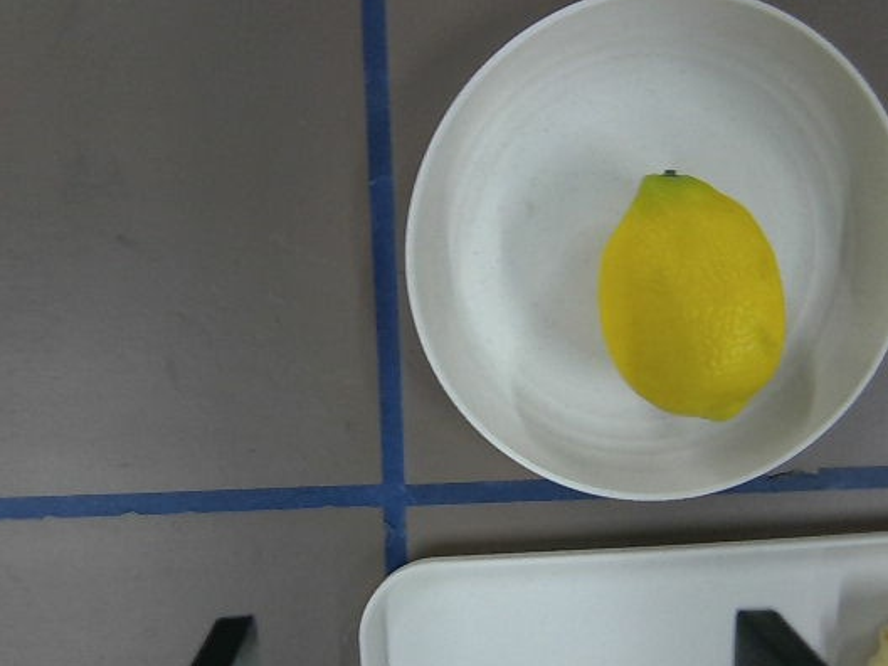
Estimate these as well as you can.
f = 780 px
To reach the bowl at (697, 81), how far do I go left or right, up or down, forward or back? 93 mm to the right, 147 mm up and 171 mm forward
